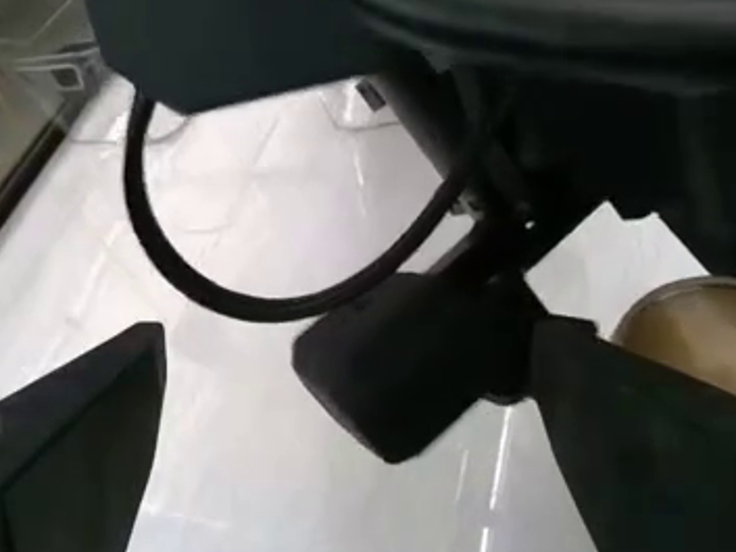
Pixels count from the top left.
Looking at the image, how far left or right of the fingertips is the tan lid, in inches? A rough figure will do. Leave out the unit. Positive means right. 4
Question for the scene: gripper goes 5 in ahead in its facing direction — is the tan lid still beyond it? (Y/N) N
